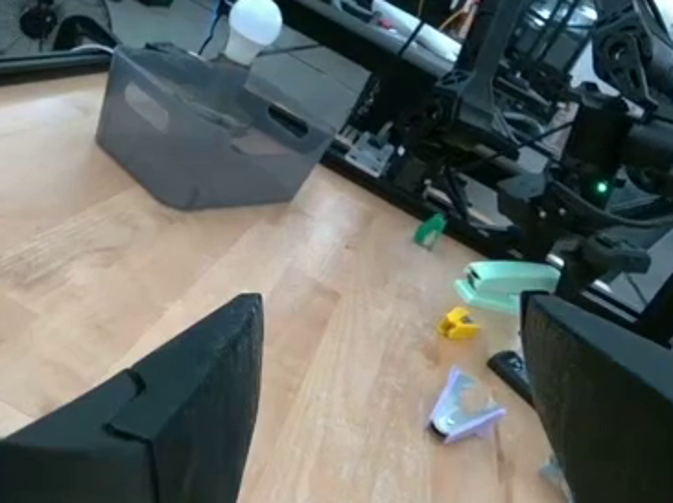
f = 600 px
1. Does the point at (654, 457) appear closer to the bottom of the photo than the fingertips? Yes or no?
Yes
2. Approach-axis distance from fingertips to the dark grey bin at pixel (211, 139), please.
35.0 cm
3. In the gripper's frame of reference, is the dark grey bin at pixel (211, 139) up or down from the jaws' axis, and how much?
Down by 5.0 cm
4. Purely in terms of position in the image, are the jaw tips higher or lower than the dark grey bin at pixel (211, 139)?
Lower
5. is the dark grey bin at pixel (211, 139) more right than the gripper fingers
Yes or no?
No
